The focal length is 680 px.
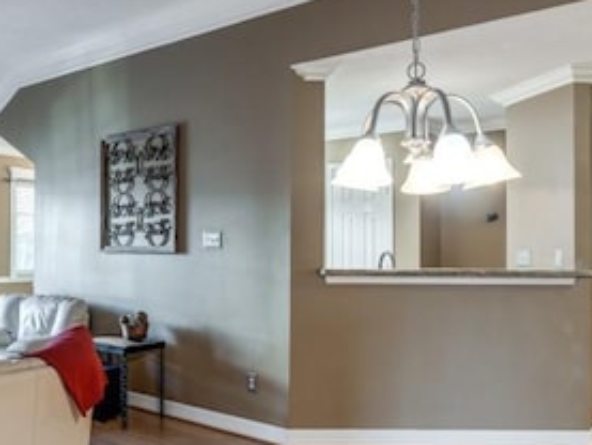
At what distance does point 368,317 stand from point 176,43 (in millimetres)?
2339

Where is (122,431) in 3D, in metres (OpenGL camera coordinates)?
(-1.15, -1.39, -4.41)

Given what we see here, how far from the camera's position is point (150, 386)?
16.6ft

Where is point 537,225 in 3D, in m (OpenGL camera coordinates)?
(1.62, -0.02, -5.25)

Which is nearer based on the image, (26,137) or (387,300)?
(387,300)

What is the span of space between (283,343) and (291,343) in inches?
2.2

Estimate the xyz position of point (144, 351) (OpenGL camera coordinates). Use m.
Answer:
(-1.07, -0.91, -4.69)

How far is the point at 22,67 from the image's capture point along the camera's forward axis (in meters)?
5.85

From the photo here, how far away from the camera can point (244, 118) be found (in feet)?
15.0

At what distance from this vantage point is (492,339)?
4.62 meters

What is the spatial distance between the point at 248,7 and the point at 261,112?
70 cm

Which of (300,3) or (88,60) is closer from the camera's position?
(300,3)

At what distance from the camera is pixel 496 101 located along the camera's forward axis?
223 inches

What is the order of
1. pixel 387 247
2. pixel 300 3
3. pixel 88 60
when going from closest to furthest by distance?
pixel 300 3 → pixel 88 60 → pixel 387 247

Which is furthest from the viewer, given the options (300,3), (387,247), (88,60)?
(387,247)

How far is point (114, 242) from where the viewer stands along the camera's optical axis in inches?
206

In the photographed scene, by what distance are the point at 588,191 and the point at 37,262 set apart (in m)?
4.28

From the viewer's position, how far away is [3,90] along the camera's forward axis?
6.11 m

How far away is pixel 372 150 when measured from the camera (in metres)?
2.46

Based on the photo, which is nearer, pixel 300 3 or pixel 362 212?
pixel 300 3

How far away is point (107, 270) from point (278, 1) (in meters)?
2.44

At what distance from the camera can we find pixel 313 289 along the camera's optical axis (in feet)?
14.5

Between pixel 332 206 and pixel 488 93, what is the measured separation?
2181 mm
